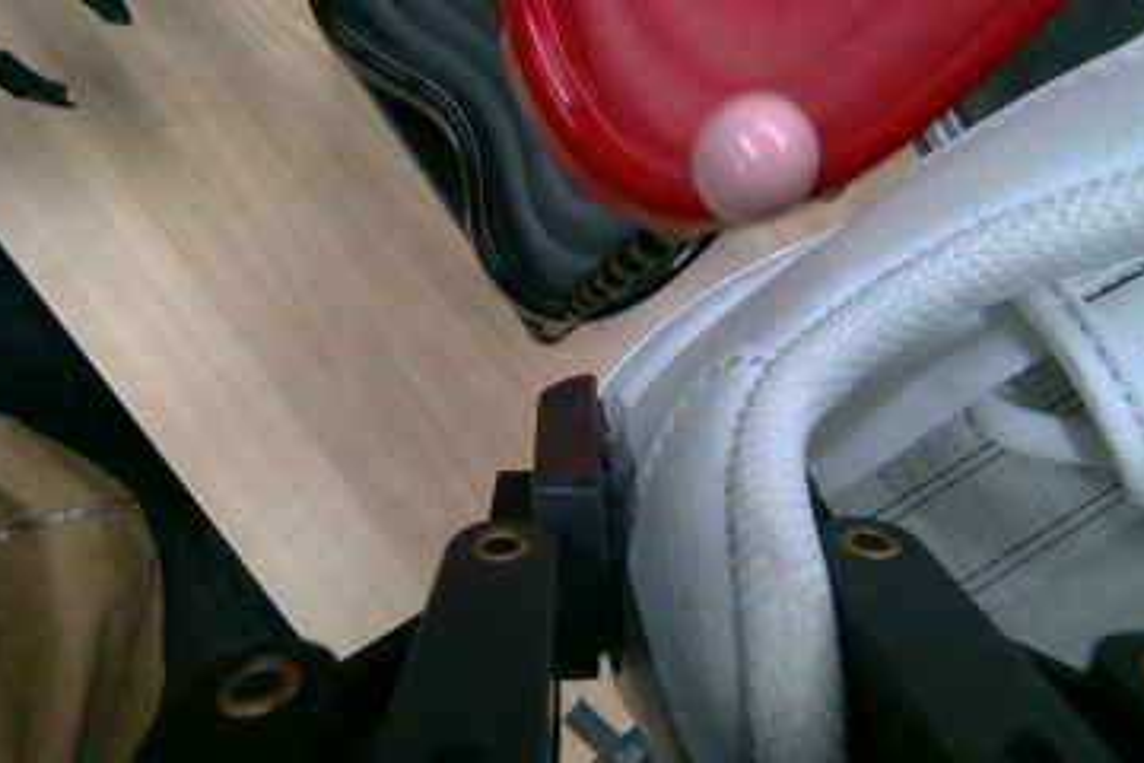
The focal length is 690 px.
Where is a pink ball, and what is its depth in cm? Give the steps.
Pixel: (757, 154)
Endpoints: (697, 185), (811, 128)
Apparent size = sqrt((811 - 697)^2 + (185 - 128)^2) = 127 px
Physical size: about 3.0 cm
Depth = focal length * physical size / apparent size = 690 * 3.0 / 127 = 16.3 cm
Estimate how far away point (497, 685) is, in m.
0.054
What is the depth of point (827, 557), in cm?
7.0
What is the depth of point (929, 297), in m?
0.071
